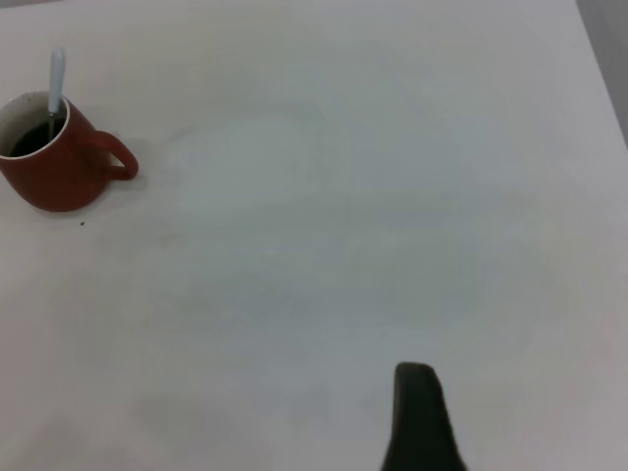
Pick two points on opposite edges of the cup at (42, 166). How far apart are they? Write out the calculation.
True size ≈ 9.4 cm
Endpoints: (17, 192), (88, 121)
Size in the image = sqrt((88 - 17)^2 + (192 - 121)^2) = 100 px
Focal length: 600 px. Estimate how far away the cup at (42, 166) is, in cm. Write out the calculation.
Distance from the camera = focal length * true size / size in the image = 600 * 9.4 / 100 = 56.4 cm
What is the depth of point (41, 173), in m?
0.55
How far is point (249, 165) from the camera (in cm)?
60.3
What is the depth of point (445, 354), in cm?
48.9
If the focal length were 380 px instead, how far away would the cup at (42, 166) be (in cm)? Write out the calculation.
Distance from the camera = focal length * true size / size in the image = 380 * 9.4 / 100 = 35.7 cm
